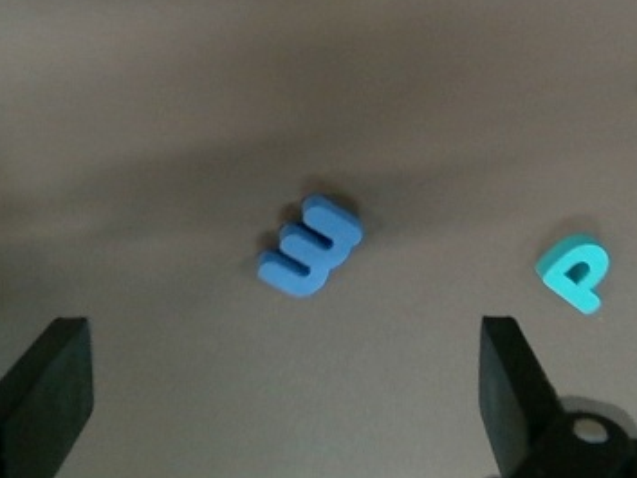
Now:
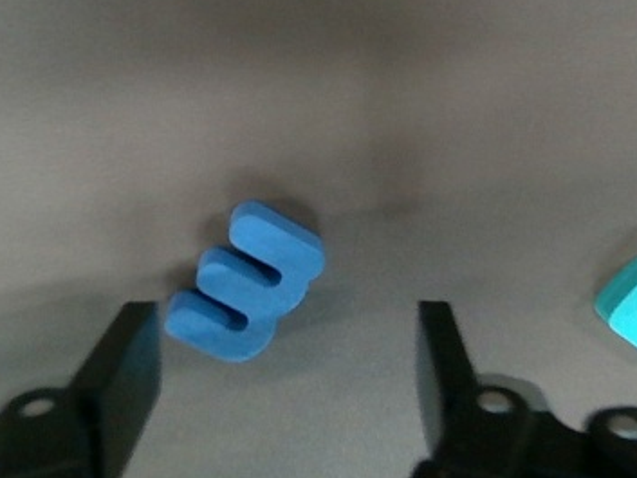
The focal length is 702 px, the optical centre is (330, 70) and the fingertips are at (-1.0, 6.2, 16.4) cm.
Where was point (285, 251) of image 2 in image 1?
[337, 228]
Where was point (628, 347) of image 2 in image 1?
[555, 295]
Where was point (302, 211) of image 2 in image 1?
[349, 203]
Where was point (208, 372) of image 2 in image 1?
[282, 302]
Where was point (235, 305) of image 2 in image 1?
[303, 261]
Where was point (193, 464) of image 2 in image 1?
[267, 361]
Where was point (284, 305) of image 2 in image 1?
[334, 262]
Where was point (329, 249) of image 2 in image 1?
[364, 226]
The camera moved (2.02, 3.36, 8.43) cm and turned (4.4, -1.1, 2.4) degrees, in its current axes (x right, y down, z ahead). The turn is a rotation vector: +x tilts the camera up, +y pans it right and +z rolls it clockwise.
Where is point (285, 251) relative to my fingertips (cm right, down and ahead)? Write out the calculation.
Match in image 1: (337, 228)
Lens distortion: small
With the camera's turn undone = (337, 228) rotated by (-4.4, 1.1, -2.4) degrees = (359, 285)
Shift in x = 359 − 285 = 74 px
Pixels from centre = 359 − 330 = 29 px
Depth = (focal length × move right − pixels from centre × move ahead) ÷ shift = (702 × 2.02 − 29 × 8.43) ÷ 74 = (1418.04 − 244.47) ÷ 74 = 1173.57 ÷ 74 = 15.9 cm
Right of the camera = (x − centre x) × depth ÷ focal length = (285 − 330) × 15.9 ÷ 702 = -1.0 cm
Down from the camera = (y − centre y) × depth ÷ focal length = (251 − 70) × 15.9 ÷ 702 = 4.1 cm
From the fingertips = (right, down, depth) − fingertips = (-1.0, 4.1, 15.9) − (-1.0, 6.2, 16.4) = (0.0, -2.1, -0.5) cm
Is that point where the fingertips would close? no
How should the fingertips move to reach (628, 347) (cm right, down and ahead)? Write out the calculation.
Match in image 1: (555, 295)
Lens distortion: small
With the camera's turn undone = (555, 295) rotated by (-4.4, 1.1, -2.4) degrees = (587, 347)
Shift in x = 587 − 628 = -41 px
Pixels from centre = 587 − 330 = 257 px
Depth = (focal length × move right − pixels from centre × move ahead) ÷ shift = (702 × 2.02 − 257 × 8.43) ÷ (-41) = (1418.04 − 2166.51) ÷ (-41) = -748.47 ÷ (-41) = 18.3 cm
Right of the camera ≈ 7.9 cm
Down from the camera ≈ 7.3 cm
From the fingertips = (right, down, depth) − fingertips = (7.9, 7.3, 18.3) − (-1.0, 6.2, 16.4) = (8.9, 1.1, 1.9) cm
Is that point where the fingertips would close? no
